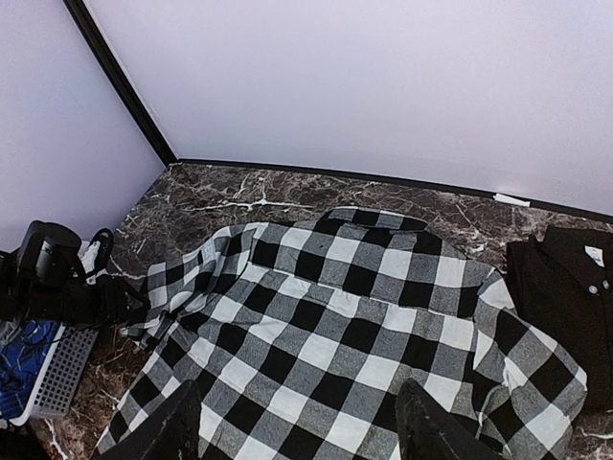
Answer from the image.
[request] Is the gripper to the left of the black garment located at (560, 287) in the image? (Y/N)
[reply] Y
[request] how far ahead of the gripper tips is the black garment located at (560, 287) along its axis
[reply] 0.184 m
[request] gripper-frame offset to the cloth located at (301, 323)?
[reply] right 0.003 m, down 0.206 m, forward 0.267 m
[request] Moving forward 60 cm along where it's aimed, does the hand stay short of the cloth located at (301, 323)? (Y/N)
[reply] N
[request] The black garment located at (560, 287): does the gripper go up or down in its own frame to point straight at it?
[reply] down
